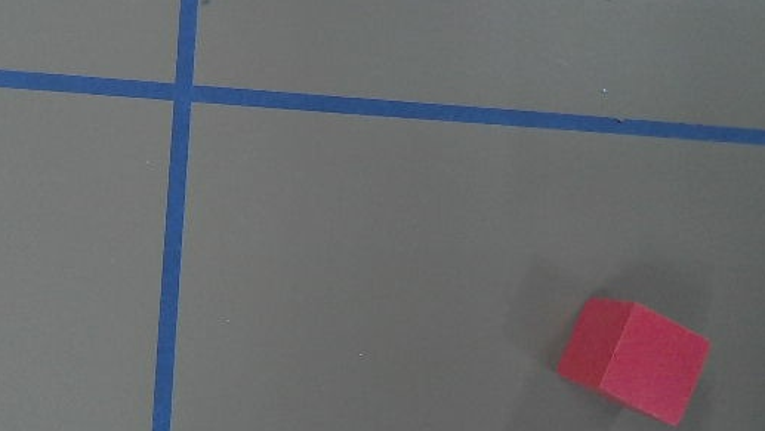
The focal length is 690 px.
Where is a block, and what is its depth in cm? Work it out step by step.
Position in the image: (631, 354)
Opposite edges: (616, 400), (654, 312)
Size in pixels = √((654 - 616)² + (400 - 312)²) = 96 px
Actual size ≈ 5.3 cm
Depth = focal length · actual size / size in pixels = 690 · 5.3 / 96 = 38.1 cm
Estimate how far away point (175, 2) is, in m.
0.406
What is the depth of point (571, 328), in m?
0.419
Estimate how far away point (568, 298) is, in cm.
42.0
